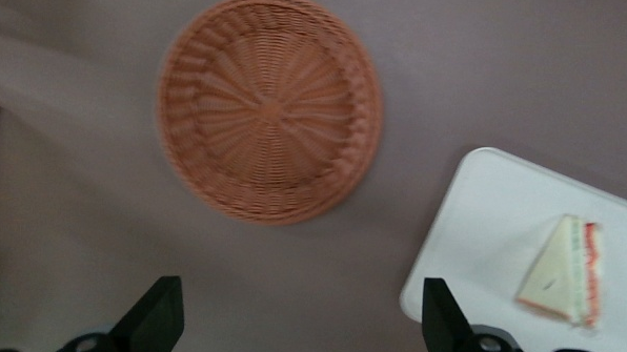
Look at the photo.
Input: How far is the basket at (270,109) from where the fingertips are? Use a full sentence.
Output: The gap between the jaw tips and the basket is about 16.6 inches.
